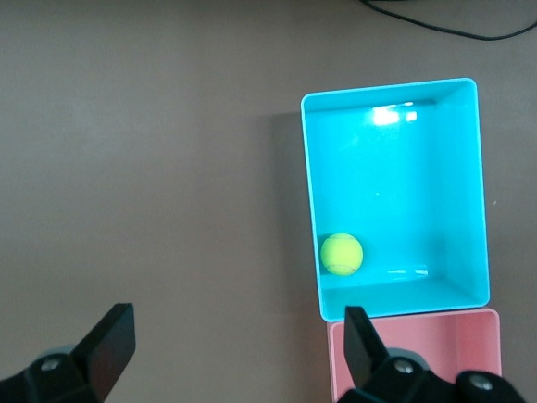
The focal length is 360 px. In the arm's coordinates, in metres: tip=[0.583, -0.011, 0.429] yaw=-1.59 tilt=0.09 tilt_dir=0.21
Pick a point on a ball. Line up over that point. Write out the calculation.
Ball: pixel (343, 255)
Where the gripper would land: (262, 212)
Offset right in the image ≈ 0.121 m
Offset up in the image ≈ -0.060 m
Image right, in the arm's axes = (cos(yaw), sin(yaw)) = (cos(-1.59), sin(-1.59)) = (-0.019, -1.000)
Image up, in the arm's axes = (-sin(yaw), cos(yaw)) = (1.000, -0.019)
Move = offset right · image right + offset up · image up = 0.121 · (-0.019, -1.000) + (-0.060) · (1.000, -0.019) = (-0.062, -0.120) m
New position = tip + move = (0.583, -0.011) + (-0.062, -0.120) = (0.521, -0.131) m
Distance to move = √((-0.062)² + (-0.120)²) = 0.135 m
Lined up before the move (within 0.02 m)? 0.135 ≥ 0.02, so no
